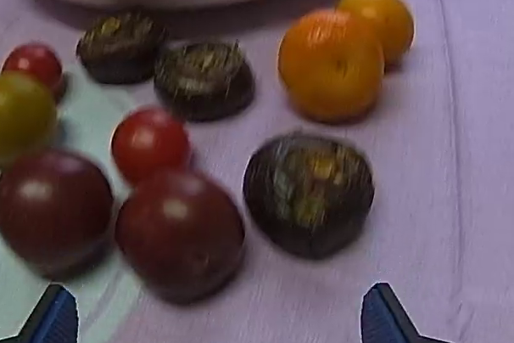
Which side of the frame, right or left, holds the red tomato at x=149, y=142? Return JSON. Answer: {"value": "left"}
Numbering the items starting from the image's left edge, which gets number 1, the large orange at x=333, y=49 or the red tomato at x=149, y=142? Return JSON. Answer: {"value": "the red tomato"}
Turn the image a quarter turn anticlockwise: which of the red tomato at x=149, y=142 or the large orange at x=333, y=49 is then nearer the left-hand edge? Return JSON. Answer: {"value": "the large orange"}
